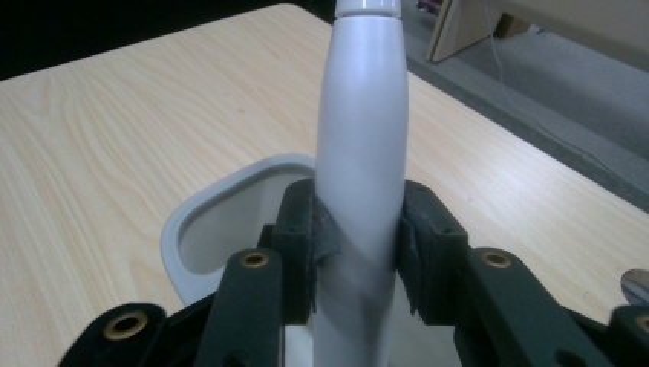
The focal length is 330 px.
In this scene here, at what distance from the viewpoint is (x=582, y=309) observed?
0.753 feet

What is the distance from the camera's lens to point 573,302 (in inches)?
9.14

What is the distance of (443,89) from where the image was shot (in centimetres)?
129.9

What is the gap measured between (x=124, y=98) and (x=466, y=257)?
0.362 m

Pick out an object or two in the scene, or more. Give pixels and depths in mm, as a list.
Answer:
- electric toothbrush (363, 138): 83 mm

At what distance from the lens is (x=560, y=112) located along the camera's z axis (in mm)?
1255

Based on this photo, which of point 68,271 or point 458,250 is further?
point 68,271

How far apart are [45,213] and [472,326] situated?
11.71 inches

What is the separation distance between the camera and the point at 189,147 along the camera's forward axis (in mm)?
296

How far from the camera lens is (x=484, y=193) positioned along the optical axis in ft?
0.946

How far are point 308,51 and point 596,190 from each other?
1.093 feet

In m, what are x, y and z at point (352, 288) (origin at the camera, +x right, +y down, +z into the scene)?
(0.008, 0.029, 0.091)

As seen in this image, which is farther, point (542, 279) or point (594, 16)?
point (594, 16)

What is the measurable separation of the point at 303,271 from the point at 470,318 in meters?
0.036

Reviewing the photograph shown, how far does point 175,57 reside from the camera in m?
0.382

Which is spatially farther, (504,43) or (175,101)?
(504,43)

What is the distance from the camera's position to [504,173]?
0.304 m

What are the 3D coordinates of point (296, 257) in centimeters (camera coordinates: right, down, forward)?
(-0.6, 1.6, 7.3)
